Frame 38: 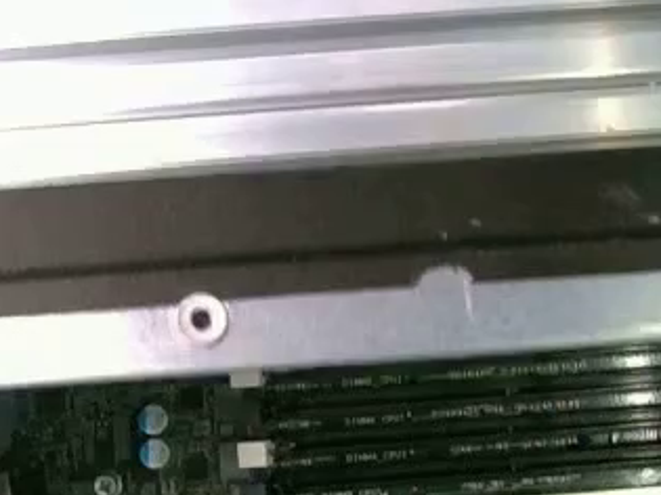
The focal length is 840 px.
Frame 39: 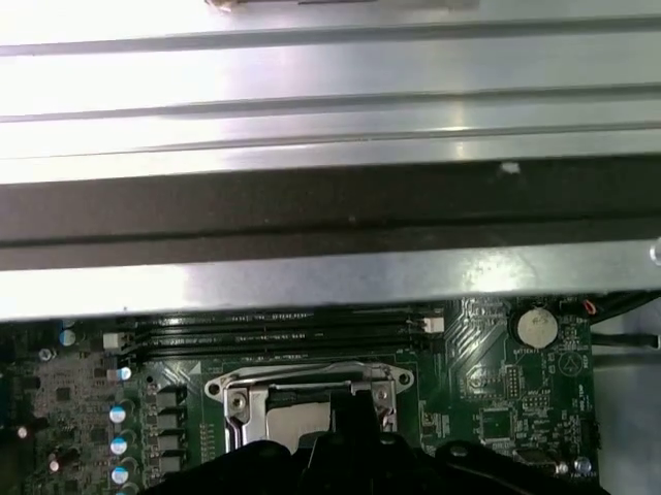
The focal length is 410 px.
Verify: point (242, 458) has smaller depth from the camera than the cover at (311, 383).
Yep

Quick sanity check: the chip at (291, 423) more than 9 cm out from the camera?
Yep

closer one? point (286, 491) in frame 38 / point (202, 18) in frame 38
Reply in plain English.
Point (286, 491) in frame 38 is nearer.

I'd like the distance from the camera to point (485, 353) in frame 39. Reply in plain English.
Its depth is about 20.4 cm.

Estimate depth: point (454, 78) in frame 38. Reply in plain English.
The depth is 26.4 cm.

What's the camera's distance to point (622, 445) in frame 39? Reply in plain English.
It's about 21.8 cm away.

